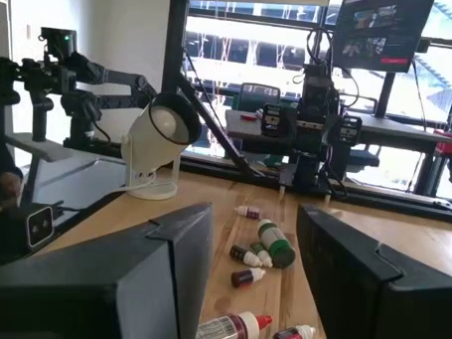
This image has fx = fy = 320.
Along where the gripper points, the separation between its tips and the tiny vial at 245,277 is 23.2 centimeters.
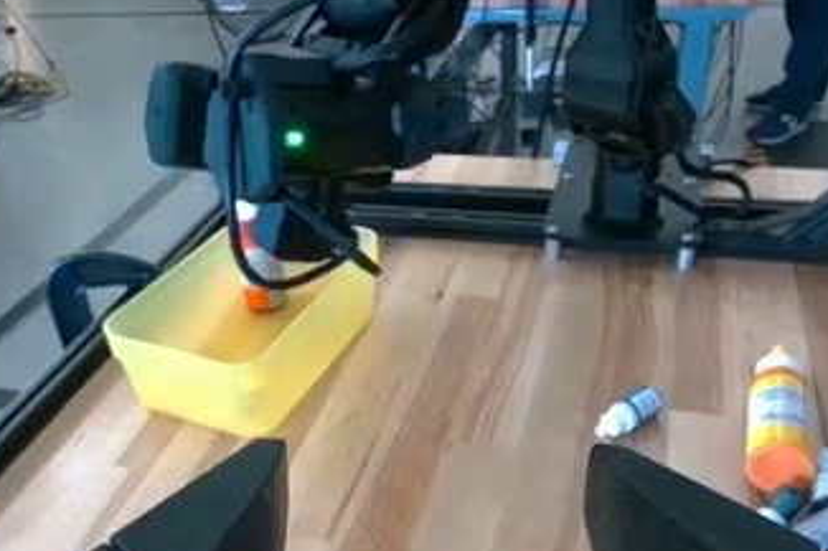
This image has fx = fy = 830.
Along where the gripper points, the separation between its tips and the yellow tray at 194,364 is 39.2 centimeters.
